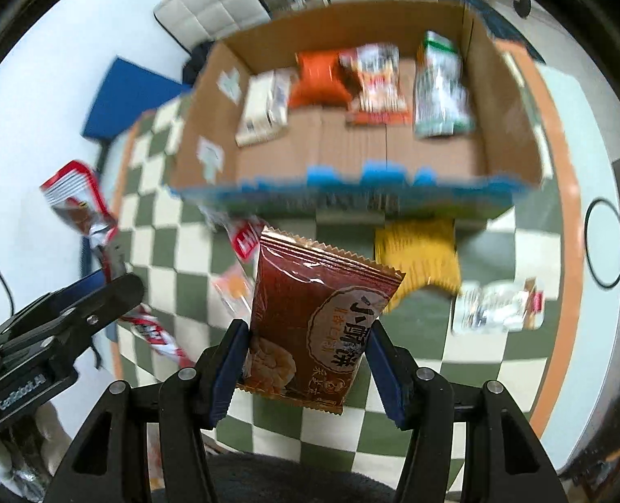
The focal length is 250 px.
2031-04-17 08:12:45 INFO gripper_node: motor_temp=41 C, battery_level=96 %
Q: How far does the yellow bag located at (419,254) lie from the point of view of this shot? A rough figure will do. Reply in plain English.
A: It's roughly 10 in from the lens.
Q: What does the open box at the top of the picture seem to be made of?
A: It seems to be made of cardboard.
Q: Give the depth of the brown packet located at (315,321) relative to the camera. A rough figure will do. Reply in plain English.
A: It's about 4 in away.
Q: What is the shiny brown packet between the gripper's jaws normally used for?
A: Packaging a snack
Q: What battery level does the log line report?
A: The log line reports a battery level of 96 %.
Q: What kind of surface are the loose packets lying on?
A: A green and white checkered tabletop
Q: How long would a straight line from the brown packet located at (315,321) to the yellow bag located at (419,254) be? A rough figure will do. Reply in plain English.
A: Just about 8 in.
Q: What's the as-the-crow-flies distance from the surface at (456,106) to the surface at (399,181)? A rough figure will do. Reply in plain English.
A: approx 7 in
